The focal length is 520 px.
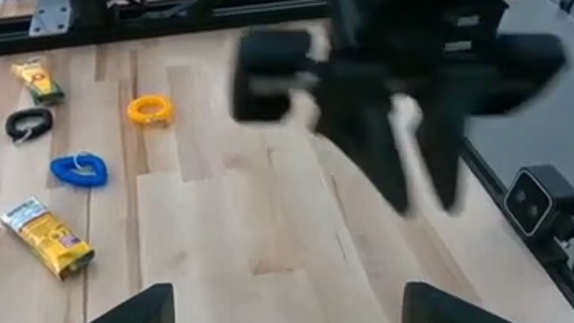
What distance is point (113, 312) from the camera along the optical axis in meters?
0.08

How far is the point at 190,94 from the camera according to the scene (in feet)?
1.96

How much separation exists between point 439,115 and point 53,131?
1.375 ft

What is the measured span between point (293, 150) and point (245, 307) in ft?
0.63

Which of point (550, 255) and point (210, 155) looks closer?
point (550, 255)

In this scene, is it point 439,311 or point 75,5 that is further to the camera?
point 75,5

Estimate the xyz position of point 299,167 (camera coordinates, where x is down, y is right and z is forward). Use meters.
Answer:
(0.007, 0.011, 0.503)

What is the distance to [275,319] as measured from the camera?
0.37m

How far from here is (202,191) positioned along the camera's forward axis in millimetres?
474

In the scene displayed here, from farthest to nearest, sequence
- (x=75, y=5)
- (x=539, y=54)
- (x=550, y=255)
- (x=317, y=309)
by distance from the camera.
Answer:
(x=75, y=5)
(x=550, y=255)
(x=317, y=309)
(x=539, y=54)

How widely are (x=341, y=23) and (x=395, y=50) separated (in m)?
0.03

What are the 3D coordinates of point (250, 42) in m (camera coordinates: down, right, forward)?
(-0.060, -0.019, 0.268)

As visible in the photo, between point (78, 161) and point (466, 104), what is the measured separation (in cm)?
36.4

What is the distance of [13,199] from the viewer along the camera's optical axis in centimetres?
45.9

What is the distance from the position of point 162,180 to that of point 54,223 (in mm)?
109

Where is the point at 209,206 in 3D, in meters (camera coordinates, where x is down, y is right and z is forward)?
(0.040, -0.071, 0.461)

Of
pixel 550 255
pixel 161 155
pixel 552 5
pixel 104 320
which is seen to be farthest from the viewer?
pixel 552 5

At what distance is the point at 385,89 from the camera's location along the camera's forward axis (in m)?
0.28

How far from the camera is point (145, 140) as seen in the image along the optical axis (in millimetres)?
531

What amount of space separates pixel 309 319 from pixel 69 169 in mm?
277

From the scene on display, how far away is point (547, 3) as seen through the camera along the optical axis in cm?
280.9

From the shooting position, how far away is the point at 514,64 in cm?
30.3

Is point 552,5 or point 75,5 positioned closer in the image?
point 75,5
